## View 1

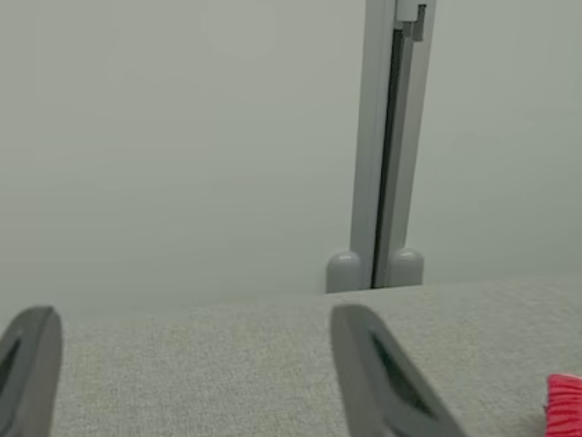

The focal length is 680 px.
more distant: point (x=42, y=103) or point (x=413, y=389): Point (x=42, y=103).
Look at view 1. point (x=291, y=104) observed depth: 71.6 cm.
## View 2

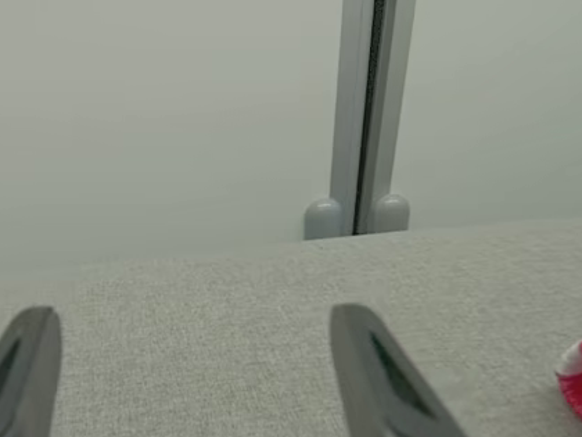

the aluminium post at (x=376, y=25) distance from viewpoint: 68.0 cm.
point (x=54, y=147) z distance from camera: 63.7 cm.
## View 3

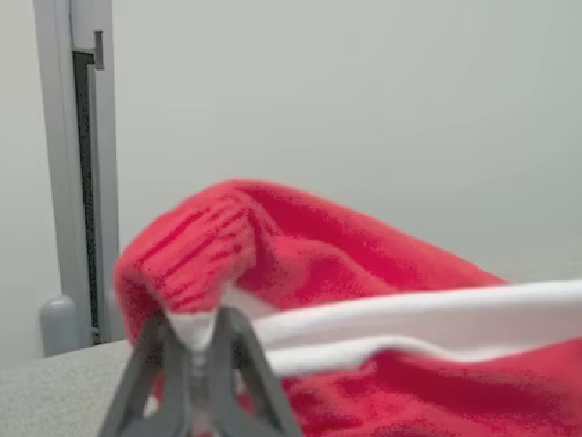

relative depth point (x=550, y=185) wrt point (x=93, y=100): 35.0 cm.
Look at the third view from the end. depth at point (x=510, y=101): 76.3 cm.
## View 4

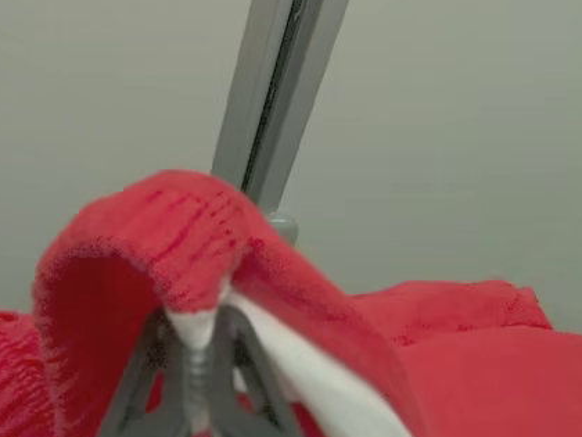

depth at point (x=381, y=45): 52.6 cm.
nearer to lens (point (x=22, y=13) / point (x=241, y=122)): Point (x=22, y=13).
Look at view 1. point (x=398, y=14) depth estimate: 71.1 cm.
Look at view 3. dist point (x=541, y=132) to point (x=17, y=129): 66.5 cm.
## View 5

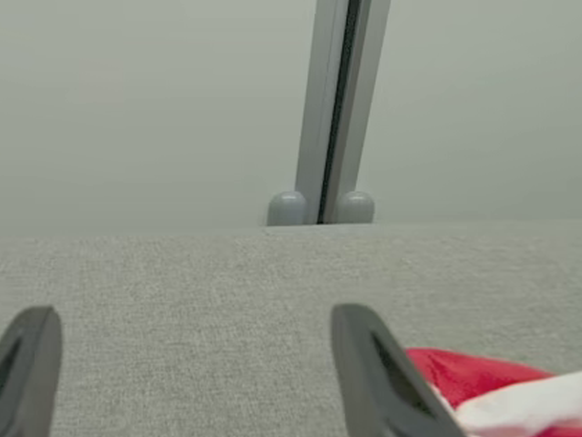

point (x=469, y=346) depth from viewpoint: 27.6 cm.
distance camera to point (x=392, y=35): 66.7 cm.
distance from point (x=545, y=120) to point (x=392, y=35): 19.6 cm.
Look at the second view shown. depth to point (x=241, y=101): 66.5 cm.
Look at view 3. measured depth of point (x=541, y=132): 94.2 cm.
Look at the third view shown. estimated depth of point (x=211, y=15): 66.4 cm.
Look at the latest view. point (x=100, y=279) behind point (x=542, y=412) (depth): 9.9 cm.
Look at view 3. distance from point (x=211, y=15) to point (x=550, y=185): 55.8 cm.
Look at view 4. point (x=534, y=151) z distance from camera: 64.3 cm.
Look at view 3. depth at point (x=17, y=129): 60.4 cm.
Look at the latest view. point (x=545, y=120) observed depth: 74.4 cm.
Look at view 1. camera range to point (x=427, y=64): 72.9 cm.
